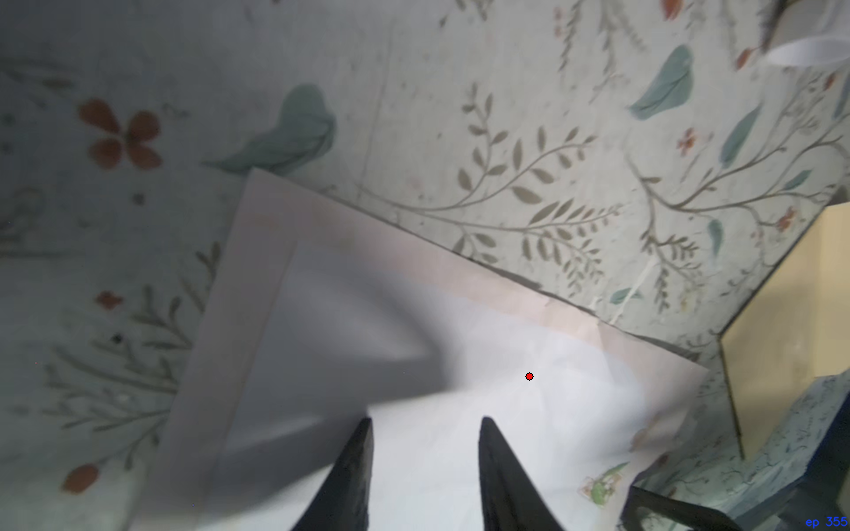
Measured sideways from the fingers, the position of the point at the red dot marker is 1.8in to the right.
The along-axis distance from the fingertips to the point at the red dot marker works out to 1.2in.
